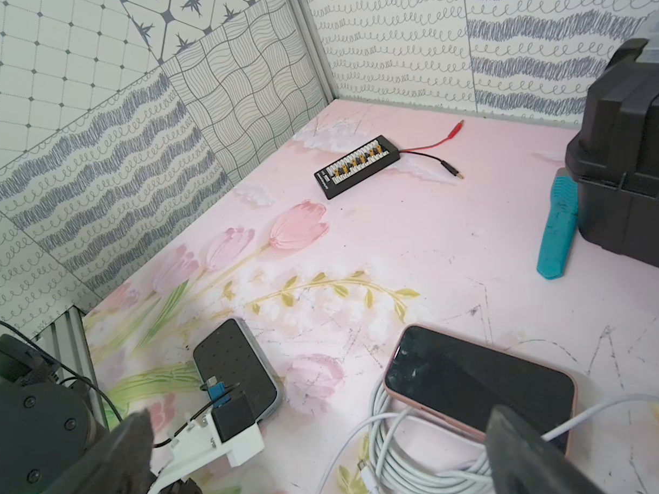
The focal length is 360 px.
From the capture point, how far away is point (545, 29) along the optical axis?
1.619 ft

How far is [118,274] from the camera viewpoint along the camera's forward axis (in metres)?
0.74

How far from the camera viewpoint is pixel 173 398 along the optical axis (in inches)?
18.63

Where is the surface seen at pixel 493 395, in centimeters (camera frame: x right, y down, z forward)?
(13.9, 11.7, 32.3)

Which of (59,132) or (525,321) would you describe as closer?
(525,321)

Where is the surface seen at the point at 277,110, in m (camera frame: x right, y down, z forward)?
(-0.128, -0.309, 0.853)

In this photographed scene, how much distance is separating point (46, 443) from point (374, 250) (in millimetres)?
391

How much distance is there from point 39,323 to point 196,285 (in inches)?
13.73

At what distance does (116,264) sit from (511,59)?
2.621ft

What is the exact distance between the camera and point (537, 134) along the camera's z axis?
0.54m

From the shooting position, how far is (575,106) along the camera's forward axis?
0.53 m

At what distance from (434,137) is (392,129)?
0.10 meters

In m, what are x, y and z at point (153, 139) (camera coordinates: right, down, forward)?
(-0.351, -0.200, 0.695)

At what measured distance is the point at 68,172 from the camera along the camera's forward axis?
62.2cm

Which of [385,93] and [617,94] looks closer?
[617,94]

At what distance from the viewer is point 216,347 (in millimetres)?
486

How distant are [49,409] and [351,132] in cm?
64.9

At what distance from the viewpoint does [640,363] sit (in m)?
0.32

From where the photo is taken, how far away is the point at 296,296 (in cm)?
50.8

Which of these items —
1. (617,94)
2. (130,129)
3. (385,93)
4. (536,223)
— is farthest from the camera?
(385,93)

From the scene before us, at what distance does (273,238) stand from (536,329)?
1.292 feet

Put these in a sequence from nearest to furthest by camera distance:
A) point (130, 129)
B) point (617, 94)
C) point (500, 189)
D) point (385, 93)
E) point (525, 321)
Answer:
point (617, 94) < point (525, 321) < point (500, 189) < point (130, 129) < point (385, 93)
